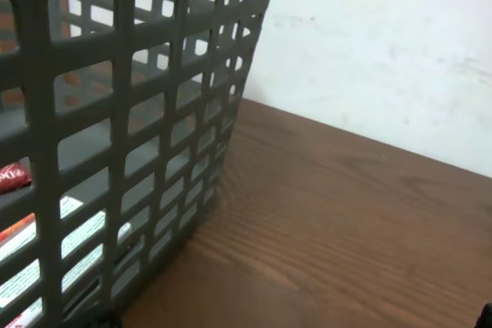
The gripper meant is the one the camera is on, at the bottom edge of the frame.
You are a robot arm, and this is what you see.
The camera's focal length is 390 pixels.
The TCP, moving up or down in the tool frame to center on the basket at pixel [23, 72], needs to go 5.3 centimeters up.
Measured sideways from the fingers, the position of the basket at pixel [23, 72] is 7.5 centimeters to the left.
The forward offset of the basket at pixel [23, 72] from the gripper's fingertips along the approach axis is 4.0 centimeters.
